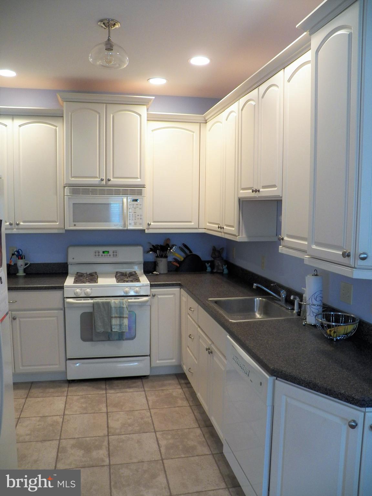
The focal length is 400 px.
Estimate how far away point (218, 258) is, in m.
4.131
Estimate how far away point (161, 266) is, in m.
4.051
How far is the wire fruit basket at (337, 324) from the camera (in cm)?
207.2
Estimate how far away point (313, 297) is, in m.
2.264
